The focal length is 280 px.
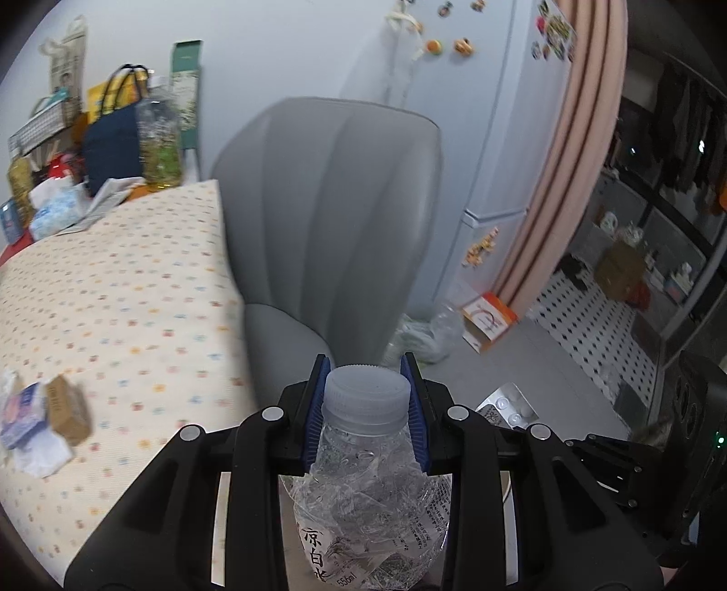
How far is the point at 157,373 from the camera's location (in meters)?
0.169

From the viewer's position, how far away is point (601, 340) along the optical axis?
4.286 ft

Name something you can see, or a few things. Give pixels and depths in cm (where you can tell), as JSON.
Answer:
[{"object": "fridge", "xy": [491, 113], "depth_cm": 62.2}, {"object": "grey chair", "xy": [331, 218], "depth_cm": 47.1}, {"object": "small brown box", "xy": [65, 409]}, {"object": "crushed clear plastic bottle", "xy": [370, 500]}, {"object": "dotted tablecloth table", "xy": [127, 291], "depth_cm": 22.2}]

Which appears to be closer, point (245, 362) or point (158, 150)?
point (245, 362)

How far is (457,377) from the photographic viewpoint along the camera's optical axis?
3.443 feet

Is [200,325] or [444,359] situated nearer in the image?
[200,325]

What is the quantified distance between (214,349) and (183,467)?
0.169 m

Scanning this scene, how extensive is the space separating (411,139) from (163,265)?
0.363 m

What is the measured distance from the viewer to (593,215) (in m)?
1.778

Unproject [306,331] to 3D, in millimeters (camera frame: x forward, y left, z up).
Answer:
(595, 123, -86)

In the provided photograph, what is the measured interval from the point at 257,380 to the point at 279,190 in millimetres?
368

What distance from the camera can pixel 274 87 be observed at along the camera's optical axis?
2.346 ft

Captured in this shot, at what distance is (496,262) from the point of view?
1139mm

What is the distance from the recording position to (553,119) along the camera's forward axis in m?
0.723

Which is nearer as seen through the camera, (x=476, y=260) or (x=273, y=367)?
(x=273, y=367)

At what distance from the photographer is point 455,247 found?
92.6 cm

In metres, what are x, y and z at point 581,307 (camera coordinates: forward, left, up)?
(1.536, -1.548, -0.111)

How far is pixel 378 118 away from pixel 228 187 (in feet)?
1.048
